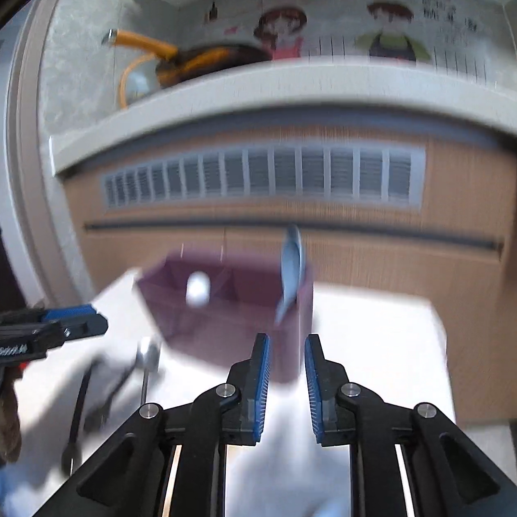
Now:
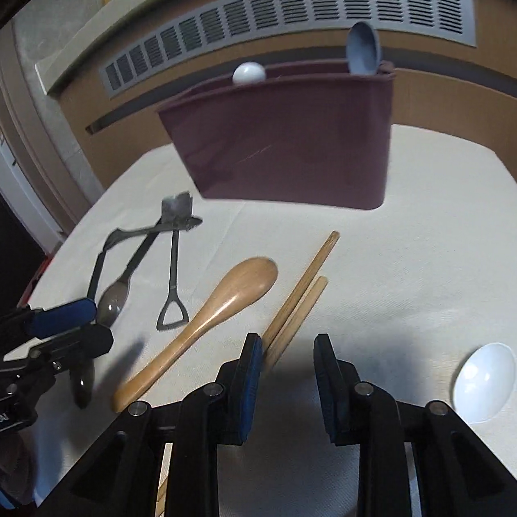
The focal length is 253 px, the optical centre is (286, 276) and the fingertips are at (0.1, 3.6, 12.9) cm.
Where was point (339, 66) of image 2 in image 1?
[273, 275]
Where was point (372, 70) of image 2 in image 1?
[297, 279]
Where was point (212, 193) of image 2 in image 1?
[176, 343]
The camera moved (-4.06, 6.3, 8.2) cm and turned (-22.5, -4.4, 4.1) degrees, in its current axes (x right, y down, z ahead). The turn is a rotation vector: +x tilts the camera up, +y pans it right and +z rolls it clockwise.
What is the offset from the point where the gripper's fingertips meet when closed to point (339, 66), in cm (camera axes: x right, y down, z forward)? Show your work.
Same point in image 1: (273, 275)
Lens distortion: too large to triangulate
Estimated depth ≈ 15.0 cm
Right of the camera ≈ 4.3 cm
Down from the camera ≈ -17.2 cm
From the fingertips = (right, down, depth) - fingertips = (4.3, -17.2, 15.0) - (0.1, 3.6, 12.9) = (4.2, -20.8, 2.1) cm
Between the fingers? no
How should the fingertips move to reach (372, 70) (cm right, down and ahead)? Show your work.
Same point in image 1: (297, 279)
Lens distortion: too large to triangulate
Estimated depth ≈ 13.5 cm
Right of the camera ≈ 6.5 cm
Down from the camera ≈ -15.6 cm
From the fingertips = (right, down, depth) - fingertips = (6.5, -15.6, 13.5) - (0.1, 3.6, 12.9) = (6.4, -19.2, 0.6) cm
Between the fingers? no
